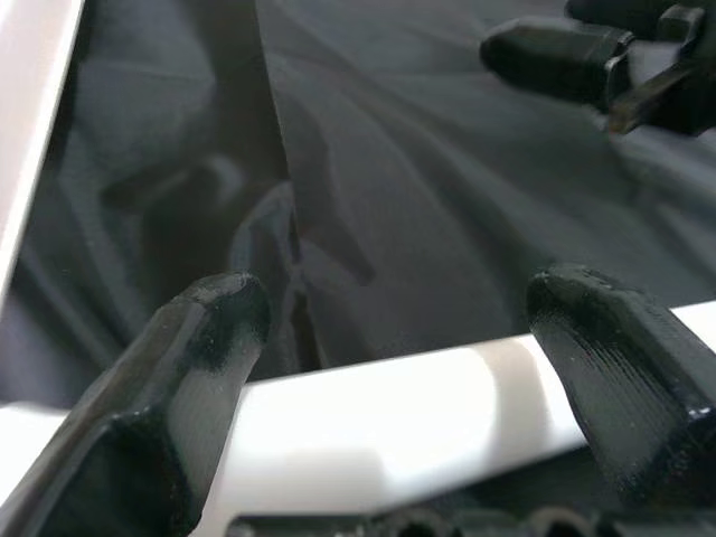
The leg near (369,414) is how far from the camera in centimeters? Number only. Answer: 10.2
depth from camera for the spot at (361,457)
In centimeters, please. Number only. Answer: 9.7
How far off is the spot at (346,170) from the leg near (369,414) in centimeters? Number only. Answer: 18.4
If I'm looking through this camera, how far away is the spot at (642,216) in centimeters? Number only. Answer: 27.8
The spot at (346,170) vs the spot at (431,417): is the first one nearer the camera? (yes/no) Answer: No
Which is closer to the camera if you compare the spot at (229,172) and the spot at (634,366)? Answer: spot at (634,366)
